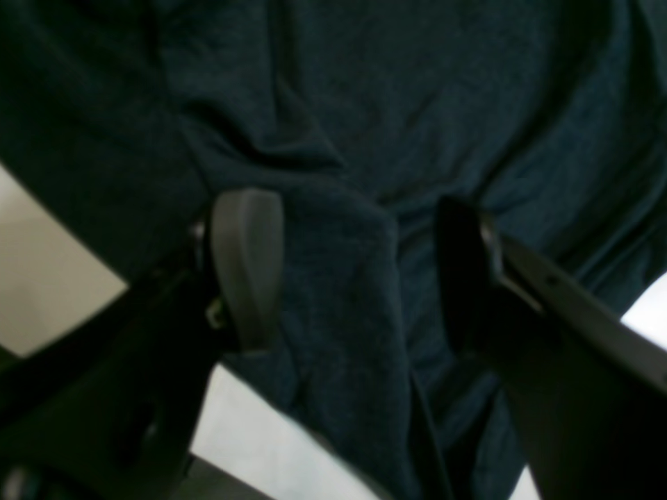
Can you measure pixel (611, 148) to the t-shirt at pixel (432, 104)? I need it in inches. 3.8 inches.
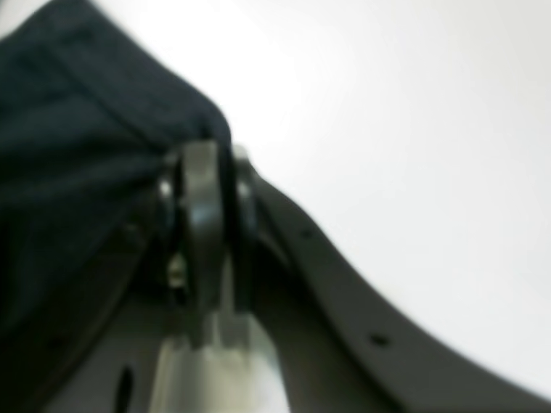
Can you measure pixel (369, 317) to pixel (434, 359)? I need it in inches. 0.4 inches.
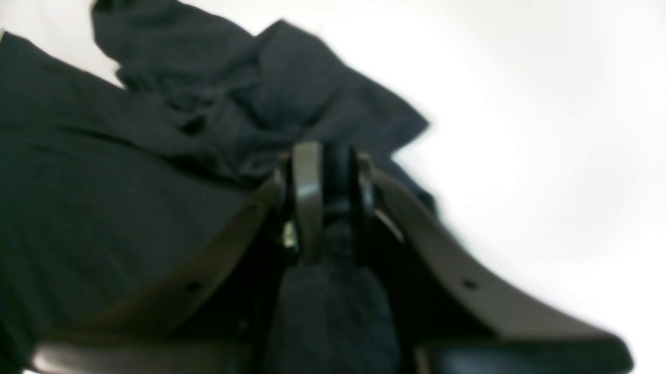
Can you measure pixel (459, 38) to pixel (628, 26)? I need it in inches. 2.9 inches.
